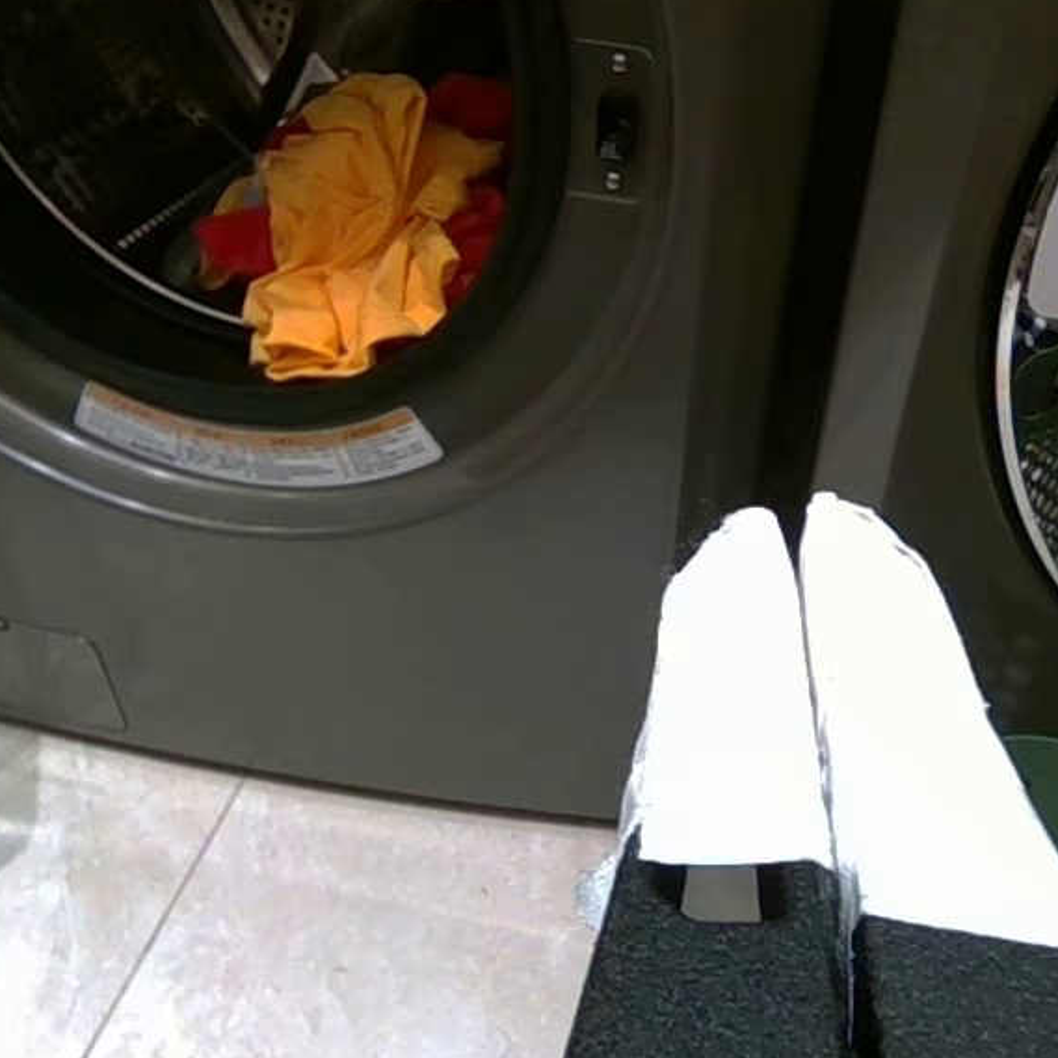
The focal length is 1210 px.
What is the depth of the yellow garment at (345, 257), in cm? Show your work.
True size ≈ 20.1 cm
Endpoints: (305, 375), (407, 78)
Size in the image = √((407 − 305)² + (375 − 78)²) = 314 px
Distance from the camera = focal length × true size / size in the image = 1210 × 20.1 / 314 = 77.5 cm
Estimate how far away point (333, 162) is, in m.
0.791
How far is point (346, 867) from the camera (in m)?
0.938
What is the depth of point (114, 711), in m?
0.947
